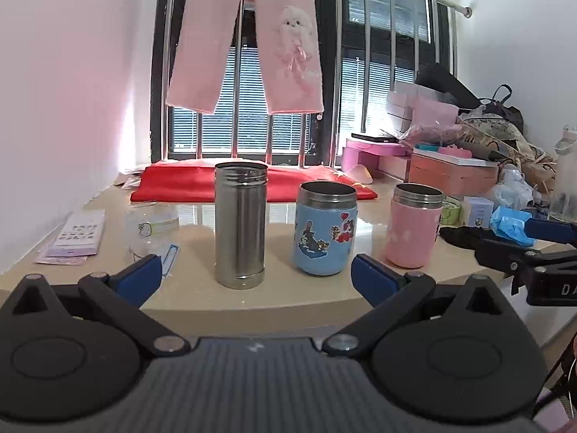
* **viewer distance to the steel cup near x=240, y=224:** 34 cm
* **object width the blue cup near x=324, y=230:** 8 cm
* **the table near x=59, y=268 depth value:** 35 cm
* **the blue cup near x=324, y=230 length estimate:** 13 cm
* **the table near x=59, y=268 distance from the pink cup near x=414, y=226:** 51 cm
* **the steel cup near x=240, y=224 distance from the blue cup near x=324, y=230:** 10 cm
